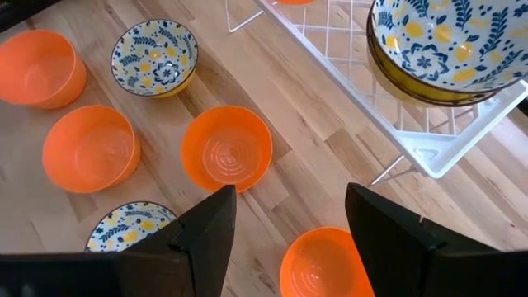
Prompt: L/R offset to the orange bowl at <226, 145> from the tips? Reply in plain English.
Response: 7.5 cm to the left.

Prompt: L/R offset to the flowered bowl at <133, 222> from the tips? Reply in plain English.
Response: 19.1 cm to the left.

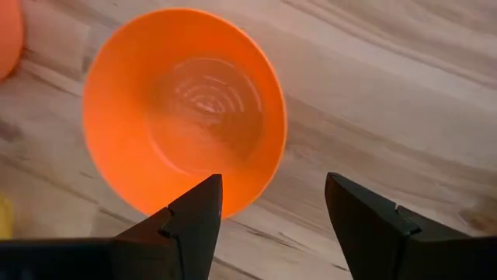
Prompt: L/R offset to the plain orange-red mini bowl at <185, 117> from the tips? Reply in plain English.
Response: 6.1 cm to the left.

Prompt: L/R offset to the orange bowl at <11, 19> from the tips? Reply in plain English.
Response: 18.6 cm to the left.

